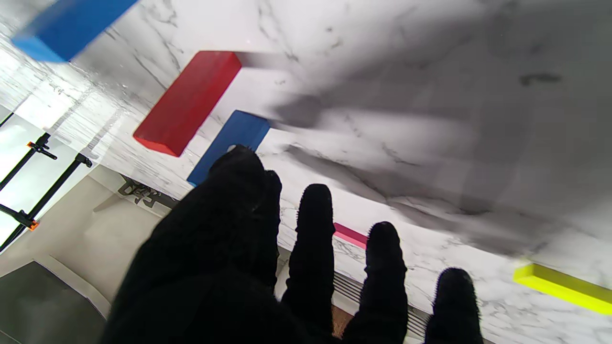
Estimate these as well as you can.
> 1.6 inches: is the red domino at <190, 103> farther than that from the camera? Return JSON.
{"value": true}
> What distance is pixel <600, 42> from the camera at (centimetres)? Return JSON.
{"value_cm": 4.6}
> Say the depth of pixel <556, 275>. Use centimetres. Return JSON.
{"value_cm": 12.7}
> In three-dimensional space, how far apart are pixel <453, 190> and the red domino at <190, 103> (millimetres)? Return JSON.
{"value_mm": 106}
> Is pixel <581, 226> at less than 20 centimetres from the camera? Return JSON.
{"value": true}
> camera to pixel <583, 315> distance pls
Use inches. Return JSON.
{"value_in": 6.3}
